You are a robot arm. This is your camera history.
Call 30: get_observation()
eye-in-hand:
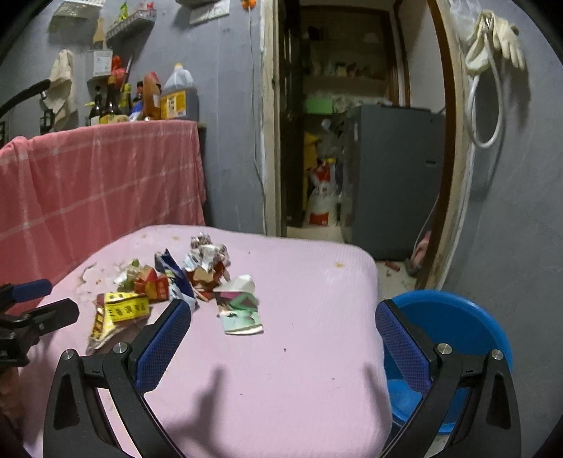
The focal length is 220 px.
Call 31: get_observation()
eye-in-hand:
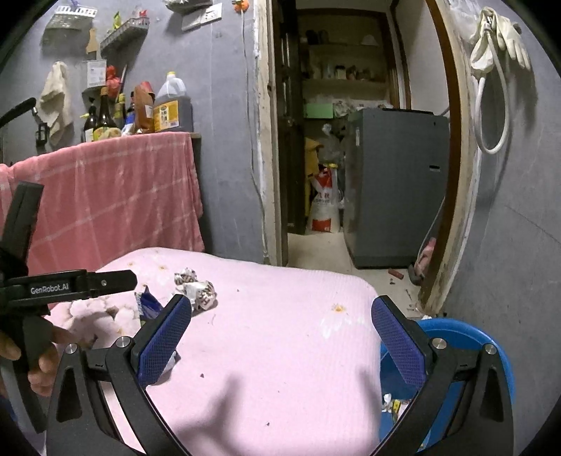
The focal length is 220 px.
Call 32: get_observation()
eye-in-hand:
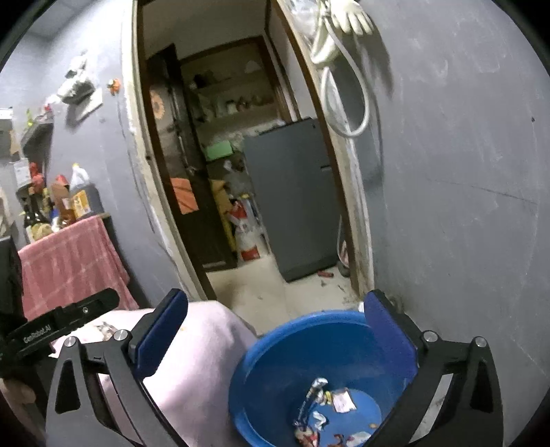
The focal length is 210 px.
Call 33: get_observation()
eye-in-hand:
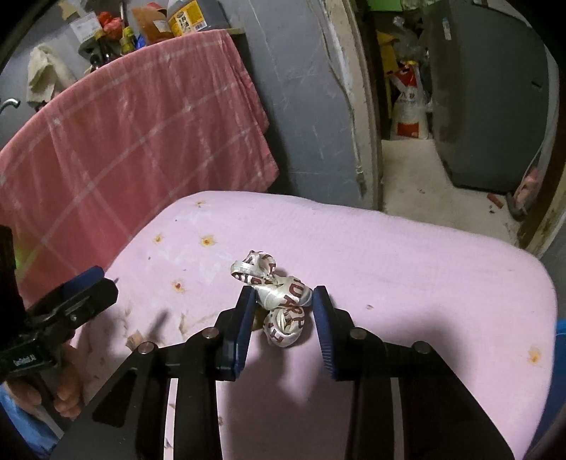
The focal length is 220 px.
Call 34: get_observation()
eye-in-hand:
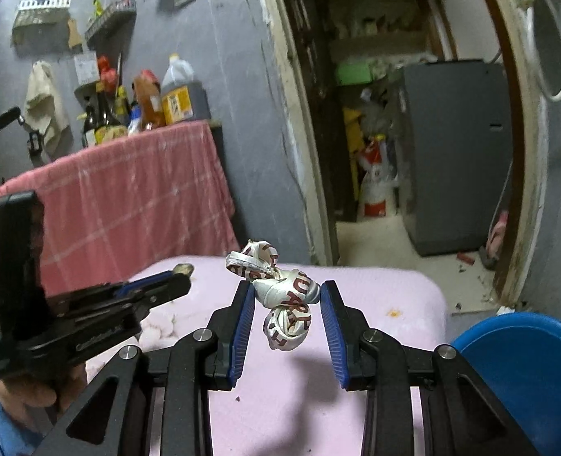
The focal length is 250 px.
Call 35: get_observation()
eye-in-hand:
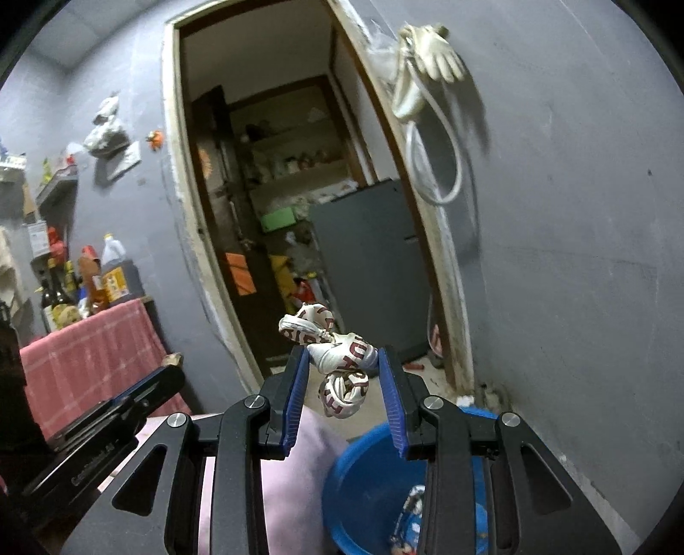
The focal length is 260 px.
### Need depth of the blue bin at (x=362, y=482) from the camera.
323 mm

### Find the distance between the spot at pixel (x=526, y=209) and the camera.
473 mm

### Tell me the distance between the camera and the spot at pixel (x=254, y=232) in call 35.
1534 mm

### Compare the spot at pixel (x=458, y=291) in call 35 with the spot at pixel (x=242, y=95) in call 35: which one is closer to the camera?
The spot at pixel (x=458, y=291) in call 35

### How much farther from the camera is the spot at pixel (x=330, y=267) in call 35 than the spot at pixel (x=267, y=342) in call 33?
987 mm

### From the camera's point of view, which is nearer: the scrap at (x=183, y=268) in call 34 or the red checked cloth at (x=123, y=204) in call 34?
The scrap

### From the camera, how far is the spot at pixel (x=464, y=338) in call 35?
817 mm

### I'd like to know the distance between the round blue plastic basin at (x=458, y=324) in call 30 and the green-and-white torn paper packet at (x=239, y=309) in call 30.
393 mm

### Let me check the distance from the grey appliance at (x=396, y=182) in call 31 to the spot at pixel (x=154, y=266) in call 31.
1018 mm

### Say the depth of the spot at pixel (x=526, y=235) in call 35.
504 mm

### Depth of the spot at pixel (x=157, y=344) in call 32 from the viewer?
70 mm

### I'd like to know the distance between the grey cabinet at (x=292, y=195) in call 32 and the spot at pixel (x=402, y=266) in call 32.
638 mm

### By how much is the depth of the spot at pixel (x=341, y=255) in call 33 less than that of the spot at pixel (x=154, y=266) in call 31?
164 mm

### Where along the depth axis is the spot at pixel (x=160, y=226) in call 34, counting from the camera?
493 mm

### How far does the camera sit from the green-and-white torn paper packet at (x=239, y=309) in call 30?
203 mm

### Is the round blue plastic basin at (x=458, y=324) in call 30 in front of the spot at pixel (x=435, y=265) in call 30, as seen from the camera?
Yes

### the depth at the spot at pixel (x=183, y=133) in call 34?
547 mm

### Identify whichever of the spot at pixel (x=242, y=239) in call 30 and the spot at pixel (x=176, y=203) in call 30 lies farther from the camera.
The spot at pixel (x=176, y=203) in call 30

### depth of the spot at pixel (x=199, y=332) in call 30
171 mm

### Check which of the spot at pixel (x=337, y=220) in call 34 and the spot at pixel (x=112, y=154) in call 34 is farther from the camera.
The spot at pixel (x=337, y=220) in call 34

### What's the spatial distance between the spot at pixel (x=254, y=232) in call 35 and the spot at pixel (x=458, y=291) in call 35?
1225 mm

